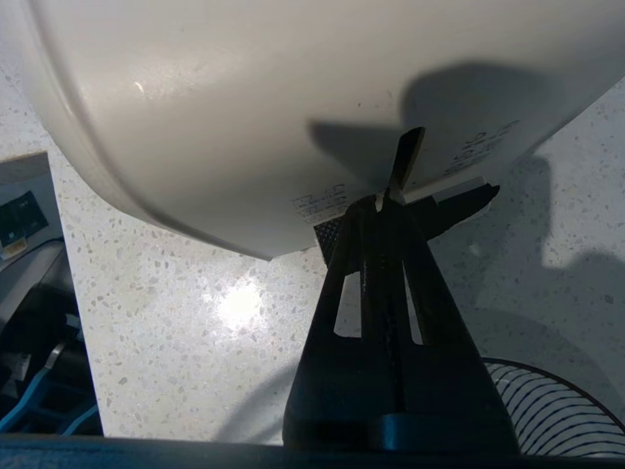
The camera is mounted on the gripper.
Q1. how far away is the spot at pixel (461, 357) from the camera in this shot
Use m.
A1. The depth is 0.075 metres.

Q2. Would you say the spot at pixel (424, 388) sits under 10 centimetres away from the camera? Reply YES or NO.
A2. YES

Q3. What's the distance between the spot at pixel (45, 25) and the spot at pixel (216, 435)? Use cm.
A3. Somewhere around 21.2 centimetres.

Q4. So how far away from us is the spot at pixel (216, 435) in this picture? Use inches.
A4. Approximately 8.8 inches.

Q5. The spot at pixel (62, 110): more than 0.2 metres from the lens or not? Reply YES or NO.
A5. NO

